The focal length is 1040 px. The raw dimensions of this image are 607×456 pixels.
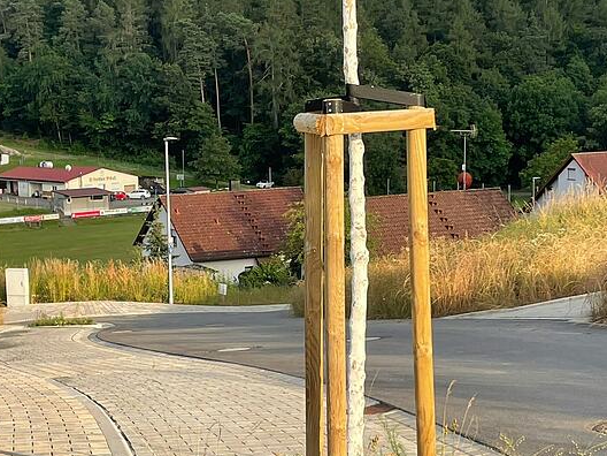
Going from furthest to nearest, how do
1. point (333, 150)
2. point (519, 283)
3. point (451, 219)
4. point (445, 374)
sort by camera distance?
point (451, 219) → point (519, 283) → point (445, 374) → point (333, 150)

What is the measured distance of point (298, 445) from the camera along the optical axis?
7133mm

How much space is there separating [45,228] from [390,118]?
248 feet

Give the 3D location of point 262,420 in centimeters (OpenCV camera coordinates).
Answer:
(-31, 148, 797)

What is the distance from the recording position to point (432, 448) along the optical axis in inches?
192

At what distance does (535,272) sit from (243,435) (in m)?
8.15

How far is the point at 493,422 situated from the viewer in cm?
748

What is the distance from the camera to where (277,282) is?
140 feet

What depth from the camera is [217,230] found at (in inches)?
2185

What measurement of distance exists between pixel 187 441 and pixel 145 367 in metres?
4.33

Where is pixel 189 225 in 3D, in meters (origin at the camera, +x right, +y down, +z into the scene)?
(-6.06, -0.15, 54.87)

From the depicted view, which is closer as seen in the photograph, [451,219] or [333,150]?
[333,150]

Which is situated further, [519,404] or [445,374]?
[445,374]

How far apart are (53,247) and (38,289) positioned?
33.4 metres

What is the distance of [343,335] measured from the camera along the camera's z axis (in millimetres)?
4785

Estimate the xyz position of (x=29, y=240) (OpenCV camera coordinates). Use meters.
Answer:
(-18.34, 0.81, 69.28)

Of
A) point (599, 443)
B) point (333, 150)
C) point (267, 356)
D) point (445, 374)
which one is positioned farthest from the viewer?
point (267, 356)

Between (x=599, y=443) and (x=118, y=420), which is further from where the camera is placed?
(x=118, y=420)

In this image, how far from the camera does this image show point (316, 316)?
15.8 ft

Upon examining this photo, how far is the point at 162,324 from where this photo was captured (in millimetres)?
20230

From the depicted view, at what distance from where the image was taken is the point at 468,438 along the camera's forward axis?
7.11m

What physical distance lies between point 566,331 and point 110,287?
23.0 m

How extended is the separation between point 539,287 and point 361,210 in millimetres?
10379
